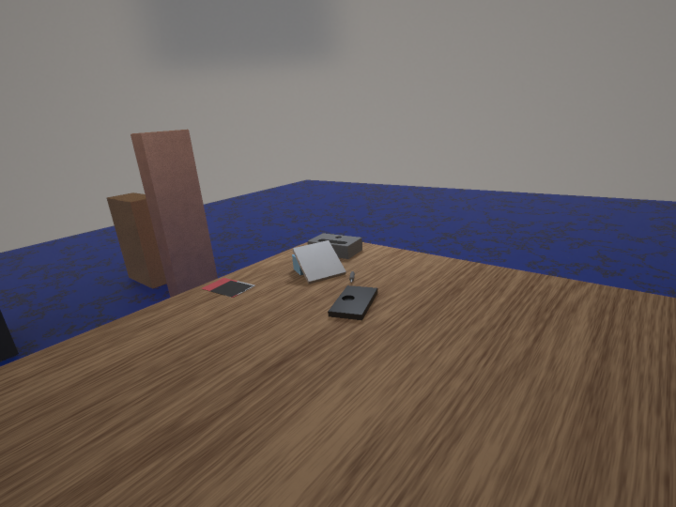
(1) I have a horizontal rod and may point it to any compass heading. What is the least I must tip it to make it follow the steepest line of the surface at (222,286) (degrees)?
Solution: 0 degrees
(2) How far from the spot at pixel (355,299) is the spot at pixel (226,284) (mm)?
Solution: 259 millimeters
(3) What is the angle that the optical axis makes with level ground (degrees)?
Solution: 20 degrees
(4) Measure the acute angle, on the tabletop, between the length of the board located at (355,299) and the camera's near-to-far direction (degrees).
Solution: 21 degrees
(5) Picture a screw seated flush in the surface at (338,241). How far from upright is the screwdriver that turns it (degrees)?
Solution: 4 degrees
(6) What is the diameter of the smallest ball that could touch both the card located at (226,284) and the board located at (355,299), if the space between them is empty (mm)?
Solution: 173 millimeters
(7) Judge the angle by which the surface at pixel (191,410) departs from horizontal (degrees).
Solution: 0 degrees
